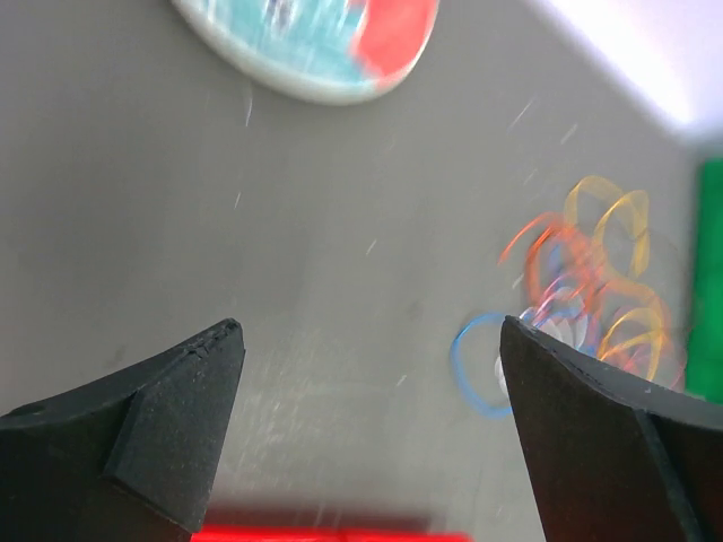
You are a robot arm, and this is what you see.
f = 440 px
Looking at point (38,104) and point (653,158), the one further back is point (653,158).
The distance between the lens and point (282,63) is 28.3cm.
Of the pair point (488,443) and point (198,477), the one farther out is point (488,443).
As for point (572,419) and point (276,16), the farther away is point (276,16).
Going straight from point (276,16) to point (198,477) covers 29.0cm.
